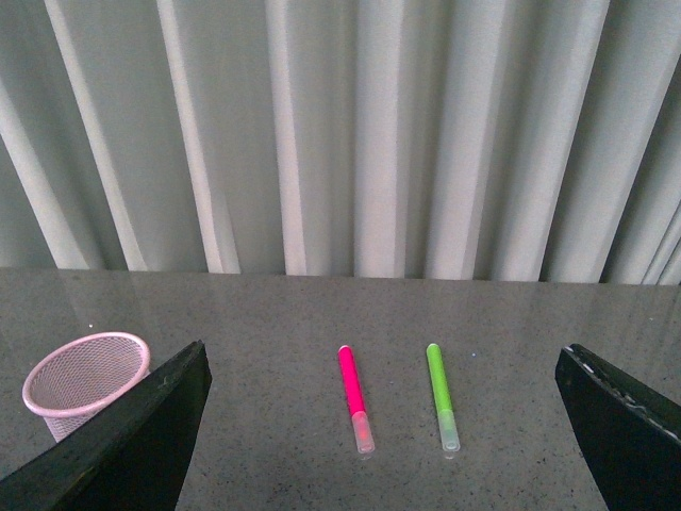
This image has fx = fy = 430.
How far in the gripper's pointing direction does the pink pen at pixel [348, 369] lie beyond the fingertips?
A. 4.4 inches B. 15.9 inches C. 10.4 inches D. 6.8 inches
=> C
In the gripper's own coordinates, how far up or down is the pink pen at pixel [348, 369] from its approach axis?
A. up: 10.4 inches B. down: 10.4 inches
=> B
